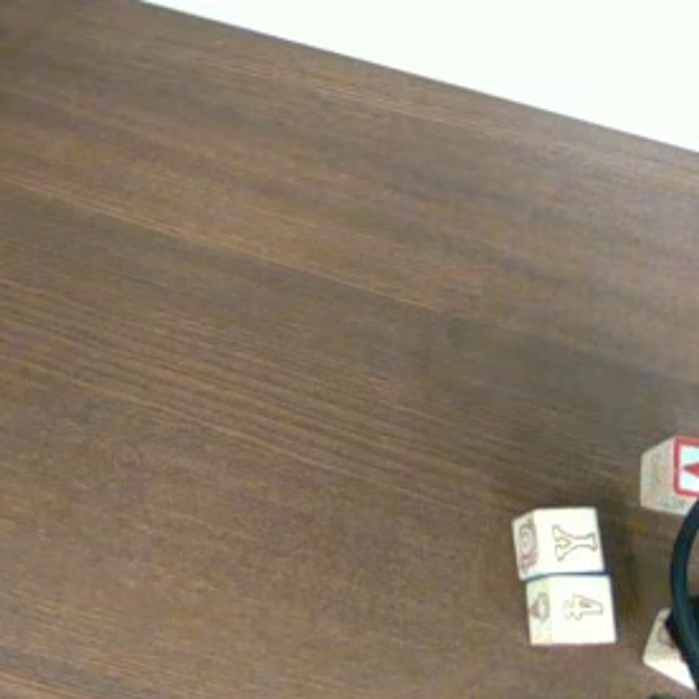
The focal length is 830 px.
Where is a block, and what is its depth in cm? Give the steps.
Position in the image: (555, 543)
Edge pixels: (514, 546), (597, 537)
Apparent size = sqrt((597 - 514)**2 + (546 - 537)**2) = 83 px
Actual size ~ 3.8 cm
Distance from the camera = focal length * actual size / apparent size = 830 * 3.8 / 83 = 38.0 cm
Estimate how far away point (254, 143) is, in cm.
47.3
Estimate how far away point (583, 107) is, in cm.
48.0
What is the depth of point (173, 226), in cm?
45.6
